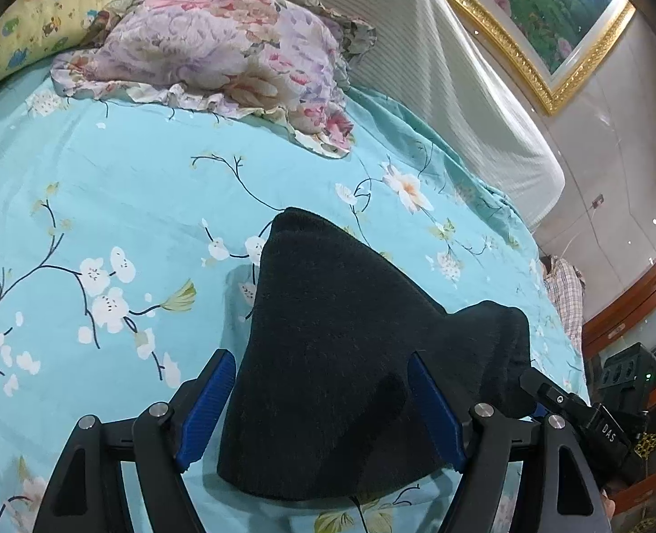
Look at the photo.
Which object lies further away from the lens, the surface at (491, 475) or the surface at (549, 270)? The surface at (549, 270).
distance camera the surface at (211, 270) ~0.181m.
Which has the larger distance to the camera, the surface at (281, 436) or the surface at (235, 121)? The surface at (235, 121).
From this vantage point, how far off is the surface at (427, 488)? ~0.160m.
How far into the scene is the surface at (297, 413), counting from the camera? ~0.109m.
If you stretched a string from the surface at (427, 488) straight to the surface at (281, 436), how long would it be? ~0.157m.
